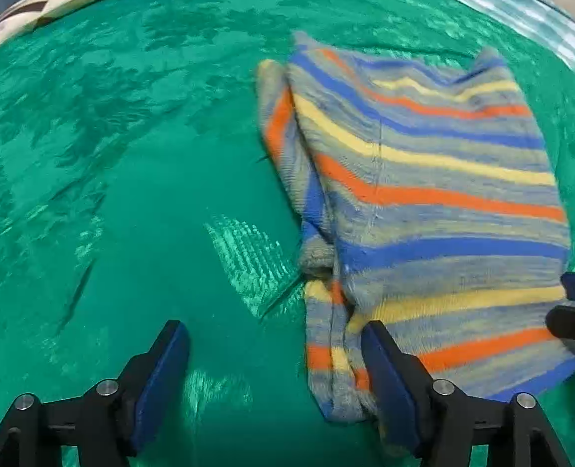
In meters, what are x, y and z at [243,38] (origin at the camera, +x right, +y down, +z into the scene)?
(-0.044, -0.211, 0.281)

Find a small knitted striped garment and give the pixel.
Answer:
[419, 209]

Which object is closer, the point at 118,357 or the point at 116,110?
the point at 118,357

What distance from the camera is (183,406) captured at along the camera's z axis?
101 millimetres

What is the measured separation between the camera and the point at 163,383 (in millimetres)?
83

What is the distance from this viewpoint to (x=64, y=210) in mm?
147

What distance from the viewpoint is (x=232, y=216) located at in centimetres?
15.2

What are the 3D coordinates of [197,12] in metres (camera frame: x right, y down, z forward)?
(-0.120, -0.312, 0.336)

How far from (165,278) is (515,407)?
5.69 inches

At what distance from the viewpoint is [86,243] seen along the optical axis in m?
0.136

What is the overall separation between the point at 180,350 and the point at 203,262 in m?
0.045

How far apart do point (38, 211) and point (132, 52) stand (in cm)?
21.9

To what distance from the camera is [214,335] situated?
0.119 metres

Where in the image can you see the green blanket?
[126, 165]

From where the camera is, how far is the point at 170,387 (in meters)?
0.089

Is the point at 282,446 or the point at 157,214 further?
the point at 157,214

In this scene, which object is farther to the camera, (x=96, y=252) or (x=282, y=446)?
(x=96, y=252)

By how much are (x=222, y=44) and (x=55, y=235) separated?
0.809 ft

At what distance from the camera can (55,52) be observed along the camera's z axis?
0.917ft
